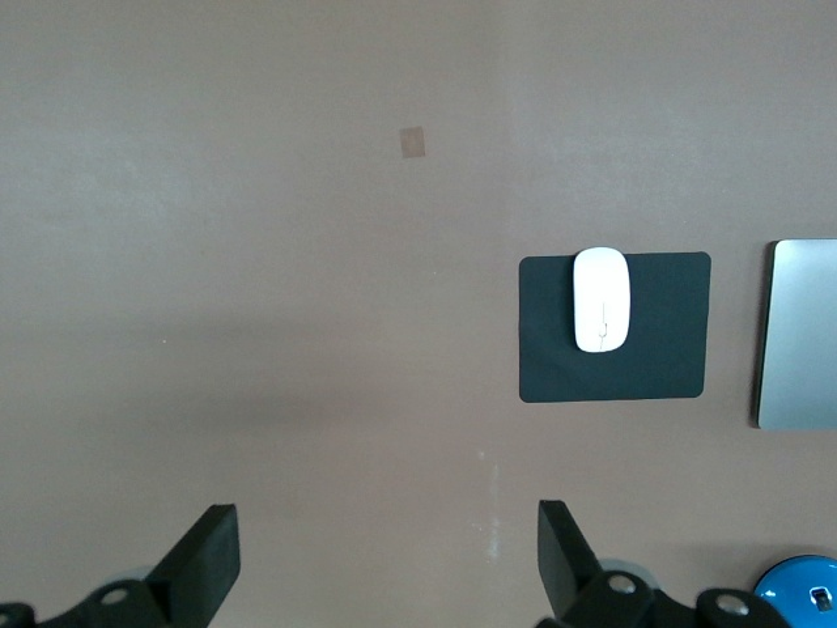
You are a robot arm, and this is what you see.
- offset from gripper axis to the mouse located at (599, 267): 19 cm to the right, 8 cm up
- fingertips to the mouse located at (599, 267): 43 cm
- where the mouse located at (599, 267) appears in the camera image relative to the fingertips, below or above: above
